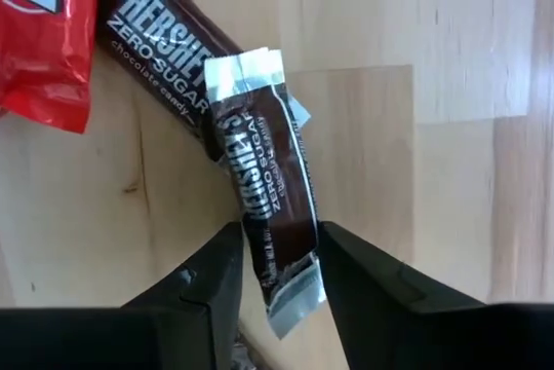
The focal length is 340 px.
Would the red wrapper get closer to the centre if the camera's view shifted right?
No

If a tool sits on the left side of the red wrapper in the camera's view and pushes it sideways, will the red wrapper move away from the gripper?
No

